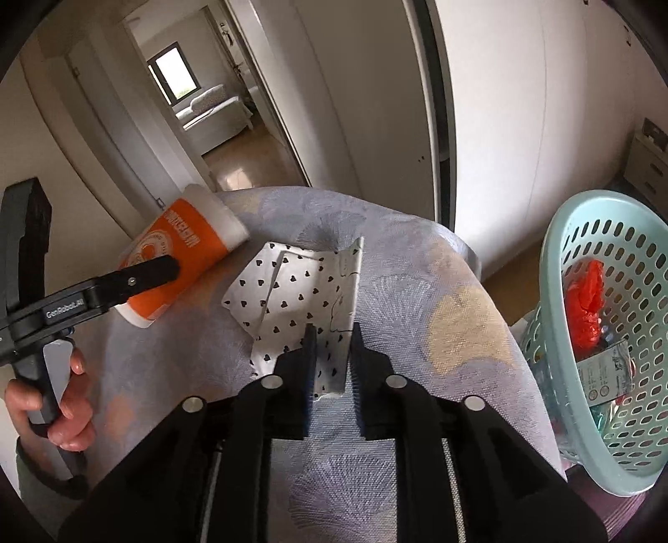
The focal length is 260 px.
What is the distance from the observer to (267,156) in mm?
2263

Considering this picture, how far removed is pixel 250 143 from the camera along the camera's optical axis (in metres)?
2.703

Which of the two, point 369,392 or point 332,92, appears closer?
point 369,392

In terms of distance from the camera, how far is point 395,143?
1.832ft

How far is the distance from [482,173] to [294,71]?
679mm

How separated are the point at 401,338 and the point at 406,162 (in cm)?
54.6

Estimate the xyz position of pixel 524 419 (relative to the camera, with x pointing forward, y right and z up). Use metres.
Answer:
(0.077, 0.086, -0.067)

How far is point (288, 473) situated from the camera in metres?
0.095

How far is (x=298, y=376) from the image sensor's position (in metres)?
0.081

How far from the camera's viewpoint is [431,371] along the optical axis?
107 mm

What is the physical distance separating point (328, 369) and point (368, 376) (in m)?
0.038

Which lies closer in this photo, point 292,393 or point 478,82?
point 292,393

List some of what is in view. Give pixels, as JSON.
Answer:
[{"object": "red wrapper", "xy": [585, 301]}]

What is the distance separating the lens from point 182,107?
3286mm

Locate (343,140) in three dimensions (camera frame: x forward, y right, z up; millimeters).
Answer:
(913, 38, 514)

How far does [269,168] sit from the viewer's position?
2084 mm

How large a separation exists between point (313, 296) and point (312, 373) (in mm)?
62

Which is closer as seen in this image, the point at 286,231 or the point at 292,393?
the point at 292,393
